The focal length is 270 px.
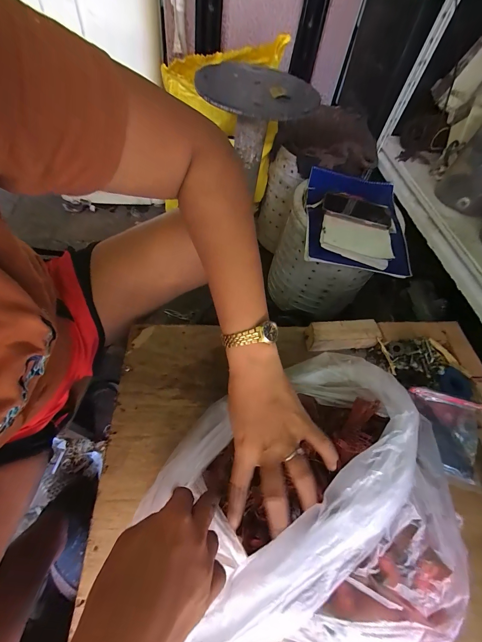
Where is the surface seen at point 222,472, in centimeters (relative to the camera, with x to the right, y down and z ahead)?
(-2.2, 17.9, 32.0)

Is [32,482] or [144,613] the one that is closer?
[144,613]

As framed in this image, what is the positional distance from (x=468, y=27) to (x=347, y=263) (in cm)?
50.9

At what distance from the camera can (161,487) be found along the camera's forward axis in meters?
0.28

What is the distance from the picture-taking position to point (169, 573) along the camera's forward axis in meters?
0.18

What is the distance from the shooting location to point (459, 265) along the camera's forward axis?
521mm

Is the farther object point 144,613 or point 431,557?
point 431,557

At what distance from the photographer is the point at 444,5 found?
0.56m

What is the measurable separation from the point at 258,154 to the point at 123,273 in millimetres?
347

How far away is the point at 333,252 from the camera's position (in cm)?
56.7

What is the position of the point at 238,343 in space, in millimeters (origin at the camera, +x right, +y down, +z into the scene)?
(-3, 22, 268)

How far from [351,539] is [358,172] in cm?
78.3

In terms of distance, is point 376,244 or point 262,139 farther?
point 376,244

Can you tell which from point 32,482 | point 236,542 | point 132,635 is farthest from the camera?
point 32,482

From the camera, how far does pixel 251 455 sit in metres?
0.26

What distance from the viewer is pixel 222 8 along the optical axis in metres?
0.71

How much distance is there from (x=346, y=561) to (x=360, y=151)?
776 millimetres

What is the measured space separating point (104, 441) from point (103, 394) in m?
0.12

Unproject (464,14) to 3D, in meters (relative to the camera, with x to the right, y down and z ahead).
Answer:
(0.426, -0.583, 0.516)

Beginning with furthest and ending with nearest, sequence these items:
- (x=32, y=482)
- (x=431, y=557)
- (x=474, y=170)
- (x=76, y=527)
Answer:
1. (x=474, y=170)
2. (x=76, y=527)
3. (x=32, y=482)
4. (x=431, y=557)

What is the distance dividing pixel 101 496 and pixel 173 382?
15.7 centimetres

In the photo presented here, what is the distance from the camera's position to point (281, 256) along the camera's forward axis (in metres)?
0.77

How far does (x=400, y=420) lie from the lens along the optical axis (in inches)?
9.19
